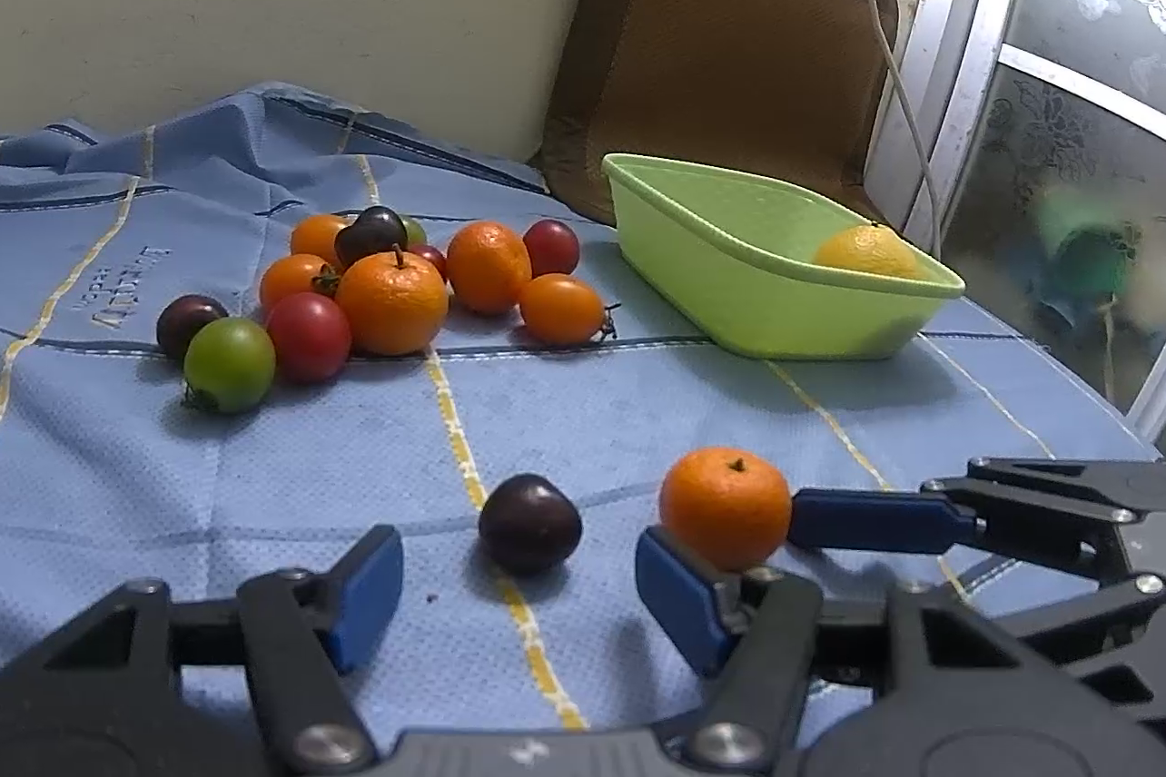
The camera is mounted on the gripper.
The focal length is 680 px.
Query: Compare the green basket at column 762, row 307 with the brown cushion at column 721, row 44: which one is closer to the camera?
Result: In this photo, of the green basket at column 762, row 307 and the brown cushion at column 721, row 44, the one closer to the camera is the green basket.
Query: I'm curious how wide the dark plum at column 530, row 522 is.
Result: Measured across, the dark plum at column 530, row 522 comes to 2.5 cm.
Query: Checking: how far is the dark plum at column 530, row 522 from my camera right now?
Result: From the viewpoint of this photo, the dark plum at column 530, row 522 is 16.0 cm away.
